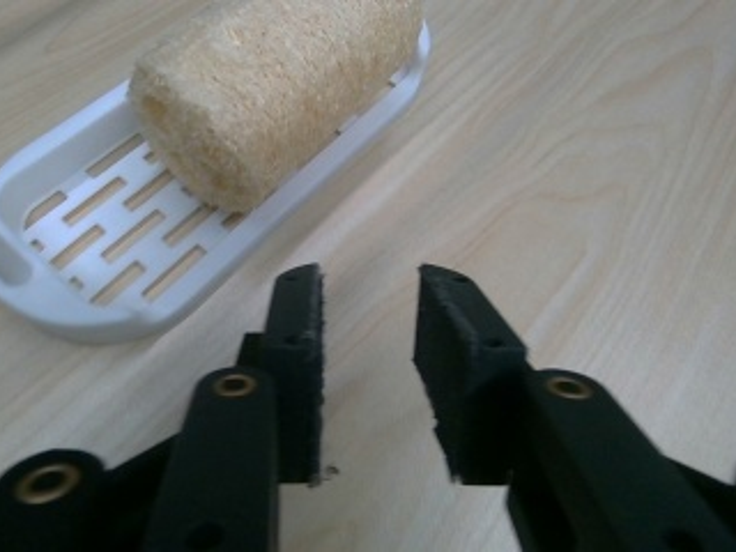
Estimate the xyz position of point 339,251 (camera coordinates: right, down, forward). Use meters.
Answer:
(-0.009, -0.008, 0.156)

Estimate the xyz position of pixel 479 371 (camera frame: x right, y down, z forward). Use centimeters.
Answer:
(1.7, 1.4, 7.7)

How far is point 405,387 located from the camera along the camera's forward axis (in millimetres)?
142

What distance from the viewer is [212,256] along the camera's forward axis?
14.4 cm

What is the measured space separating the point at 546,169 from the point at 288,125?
10.0 cm

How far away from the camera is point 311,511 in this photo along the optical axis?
0.124 m

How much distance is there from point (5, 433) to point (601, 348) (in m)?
0.168

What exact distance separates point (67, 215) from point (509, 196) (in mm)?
144

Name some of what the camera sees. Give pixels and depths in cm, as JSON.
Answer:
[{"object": "loofah roll", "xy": [270, 79], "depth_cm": 12.4}, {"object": "white slotted tray", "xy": [72, 302], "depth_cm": 12.1}]

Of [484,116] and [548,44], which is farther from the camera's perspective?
[548,44]

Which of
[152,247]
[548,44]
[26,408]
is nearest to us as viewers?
[26,408]

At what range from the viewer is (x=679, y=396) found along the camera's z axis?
0.510ft

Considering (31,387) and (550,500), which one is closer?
(550,500)

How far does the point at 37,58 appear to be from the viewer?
17.0 cm

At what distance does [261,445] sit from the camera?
59 millimetres

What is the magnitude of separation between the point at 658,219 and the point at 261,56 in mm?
146

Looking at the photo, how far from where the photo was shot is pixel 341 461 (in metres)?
0.131

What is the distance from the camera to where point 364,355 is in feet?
0.471
